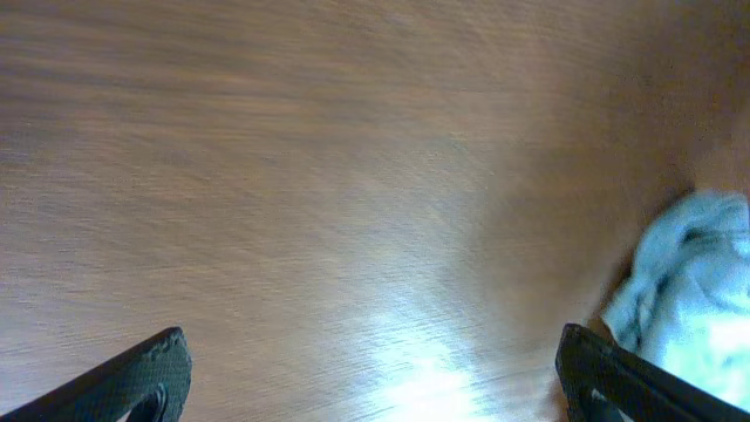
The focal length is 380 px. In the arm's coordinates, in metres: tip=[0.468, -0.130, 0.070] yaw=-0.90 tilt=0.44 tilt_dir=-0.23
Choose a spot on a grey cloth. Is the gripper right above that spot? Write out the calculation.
Grey cloth: pixel (675, 317)
Spot straight below the gripper: (310, 254)
Error right in the image ≈ 0.214 m
Error up in the image ≈ -0.051 m
Image right, in the arm's axes = (cos(yaw), sin(yaw)) = (cos(-0.90), sin(-0.90)) = (0.622, -0.783)
Image up, in the arm's axes = (-sin(yaw), cos(yaw)) = (0.783, 0.622)
Move = error right * image right + error up * image up = 0.214 * (0.622, -0.783) + (-0.051) * (0.783, 0.622) = (0.093, -0.199) m
Target = tip + move = (0.468, -0.130) + (0.093, -0.199) = (0.561, -0.329) m
Length of the move = sqrt(0.093^2 + (-0.199)^2) = 0.220 m
Lined up (within 0.02 m)? 0.220 >= 0.02, so no
